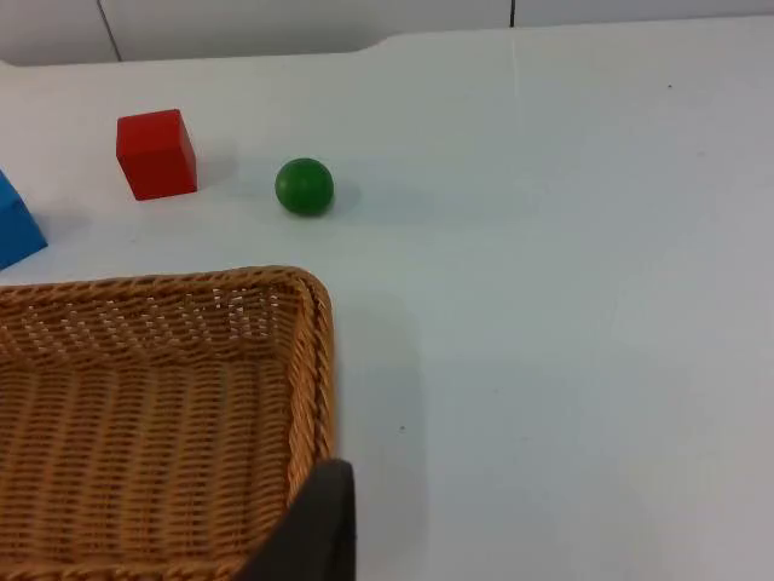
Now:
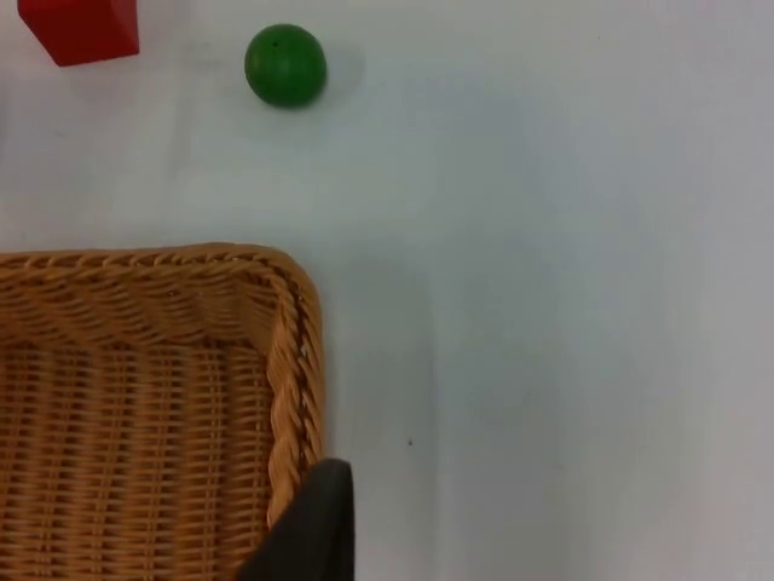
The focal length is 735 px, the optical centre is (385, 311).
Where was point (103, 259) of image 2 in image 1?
[171, 280]
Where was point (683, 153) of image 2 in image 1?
[599, 232]
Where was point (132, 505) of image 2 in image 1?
[176, 478]
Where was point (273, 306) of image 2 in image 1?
[295, 311]
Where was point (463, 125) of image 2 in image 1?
[435, 222]
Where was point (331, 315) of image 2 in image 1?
[338, 344]
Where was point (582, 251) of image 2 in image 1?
[529, 295]
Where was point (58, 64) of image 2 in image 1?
[137, 199]
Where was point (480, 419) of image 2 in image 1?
[458, 408]
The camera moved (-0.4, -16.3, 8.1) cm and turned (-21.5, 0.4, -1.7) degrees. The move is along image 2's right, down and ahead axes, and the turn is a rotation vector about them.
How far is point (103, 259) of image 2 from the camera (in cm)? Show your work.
Match in image 1: (171, 280)
Lens distortion: small
Without the rotation = (171, 280) rotated by (21.5, -0.4, 1.7) degrees = (150, -23)
Shift in y = -23 - 259 = -282 px
Pixels from centre = -23 - 311 = -334 px
Depth = (focal length × move down - pixels from centre × move ahead) / shift = (735 × (-16.3) - (-334) × 8.1) / (-282) = (-11980.5 - (-2705.4)) / (-282) = -9275.1 / (-282) = 32.9 cm
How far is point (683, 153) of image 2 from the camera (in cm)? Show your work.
Match in image 1: (599, 232)
Lens distortion: small
Without the rotation = (599, 232) rotated by (21.5, -0.4, 1.7) degrees = (626, -66)
Shift in y = -66 - 153 = -219 px
Pixels from centre = -66 - 311 = -377 px
Depth = (focal length × move down - pixels from centre × move ahead) / shift = (735 × (-16.3) - (-377) × 8.1) / (-219) = (-11980.5 - (-3053.7)) / (-219) = -8926.8 / (-219) = 40.8 cm
